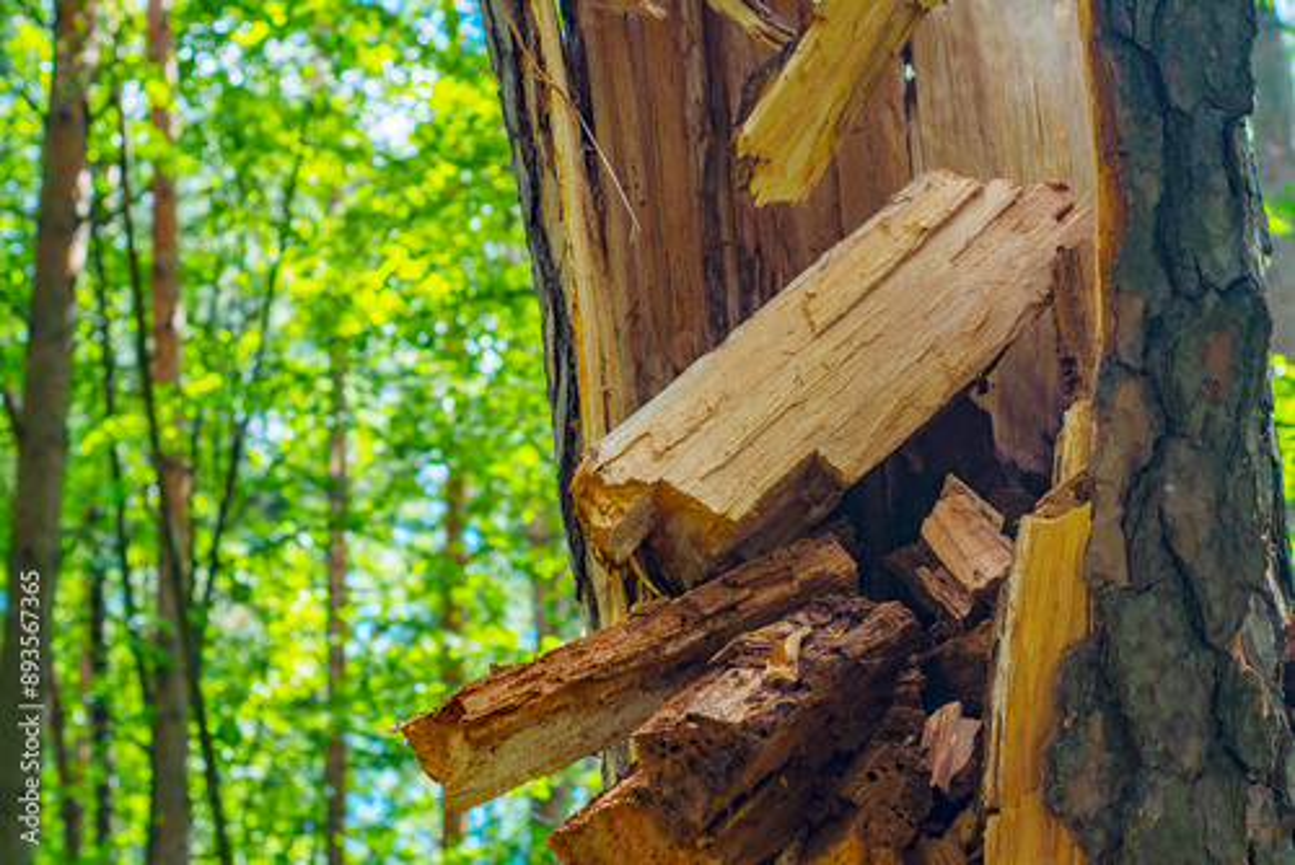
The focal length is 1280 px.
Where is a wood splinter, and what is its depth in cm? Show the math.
Position in the image: (609, 677)
Edge pixels: (428, 770), (843, 552)
Size in the image = √((843 − 428)² + (770 − 552)²) = 469 px
Actual size ≈ 24.2 cm
Distance from the camera = focal length × actual size / size in the image = 1280 × 24.2 / 469 = 66.0 cm
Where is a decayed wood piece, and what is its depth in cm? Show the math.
Position in the image: (827, 376)
Edge pixels: (599, 552), (1065, 190)
Size in the image = √((1065 − 599)² + (552 − 190)²) = 590 px
Actual size ≈ 32.0 cm
Distance from the camera = focal length × actual size / size in the image = 1280 × 32.0 / 590 = 69.4 cm
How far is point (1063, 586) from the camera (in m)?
0.580
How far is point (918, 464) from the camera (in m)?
0.735
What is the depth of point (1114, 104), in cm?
55.0
